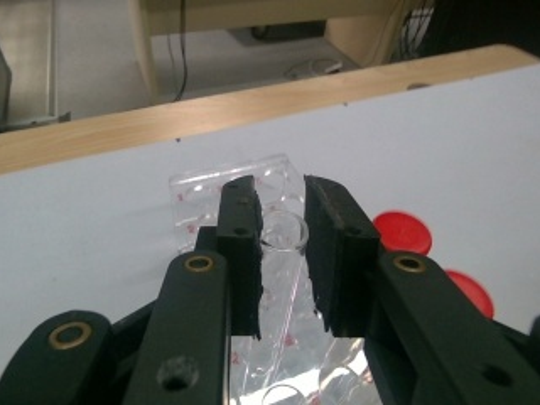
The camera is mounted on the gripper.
The point at (213, 76) closer than the point at (86, 211)? True or false?
=> false
depth from camera for the point at (390, 385)
=> approximately 7.1 centimeters
depth of the point at (264, 80)
=> approximately 185.4 centimeters
Say the depth of the point at (0, 341).
=> approximately 21.0 centimeters
Depth reading at the point at (139, 286)?
=> approximately 24.6 centimeters
